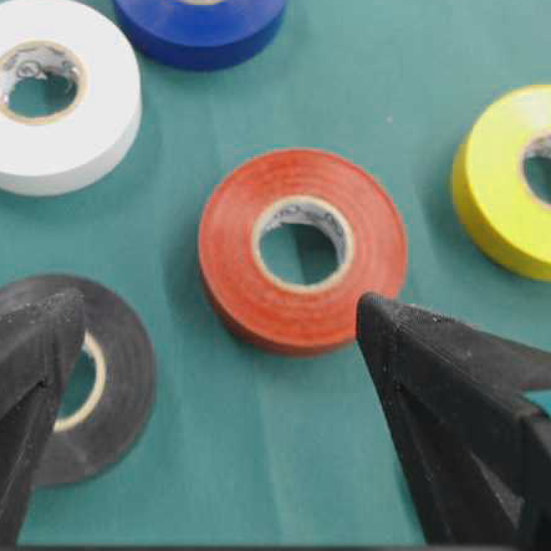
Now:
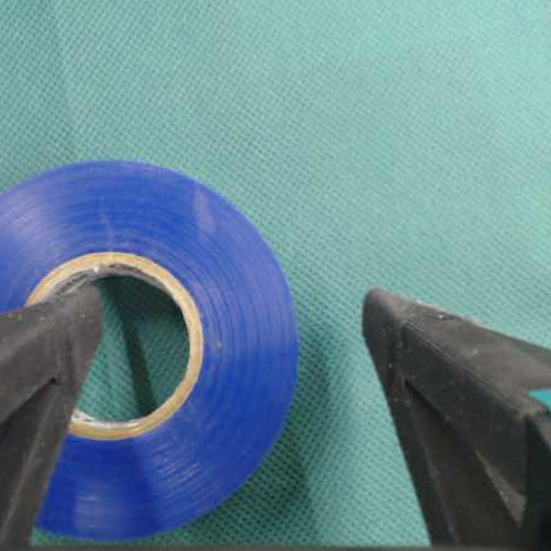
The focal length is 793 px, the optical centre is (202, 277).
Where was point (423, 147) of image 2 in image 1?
out of view
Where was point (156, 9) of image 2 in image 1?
out of view
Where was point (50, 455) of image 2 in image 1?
on the gripper
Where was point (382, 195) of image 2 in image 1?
out of view
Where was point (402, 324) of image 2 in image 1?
on the gripper
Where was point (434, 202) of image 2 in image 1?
out of view
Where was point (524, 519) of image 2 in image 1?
on the gripper
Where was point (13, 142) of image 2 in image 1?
out of view
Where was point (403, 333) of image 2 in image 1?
on the gripper
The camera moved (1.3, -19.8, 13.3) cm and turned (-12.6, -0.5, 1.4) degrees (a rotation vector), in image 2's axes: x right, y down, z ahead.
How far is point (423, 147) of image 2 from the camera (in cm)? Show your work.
Same point in image 1: out of view, so can't triangulate
Estimated depth ≈ 17.1 cm
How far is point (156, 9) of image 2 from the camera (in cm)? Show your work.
Same point in image 1: out of view, so can't triangulate
Estimated depth ≈ 17.1 cm
